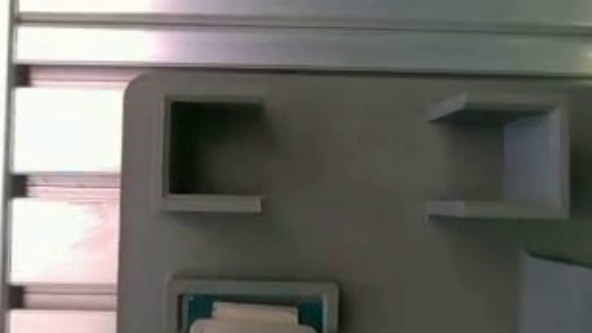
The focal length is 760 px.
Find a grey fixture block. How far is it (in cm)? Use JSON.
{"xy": [522, 130], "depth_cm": 25.1}
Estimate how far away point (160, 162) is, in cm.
22.5
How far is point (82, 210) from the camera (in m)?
0.271
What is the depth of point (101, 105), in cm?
27.2
